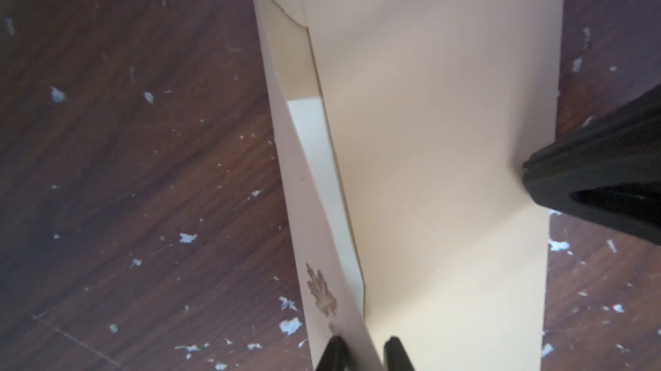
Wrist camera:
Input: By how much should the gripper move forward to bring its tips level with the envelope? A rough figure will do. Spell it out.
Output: Four centimetres
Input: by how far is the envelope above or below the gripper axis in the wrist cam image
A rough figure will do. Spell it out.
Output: Up by eight centimetres
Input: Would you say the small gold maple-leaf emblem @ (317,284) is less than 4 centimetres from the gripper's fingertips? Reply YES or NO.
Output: YES
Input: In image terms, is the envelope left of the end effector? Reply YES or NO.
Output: NO
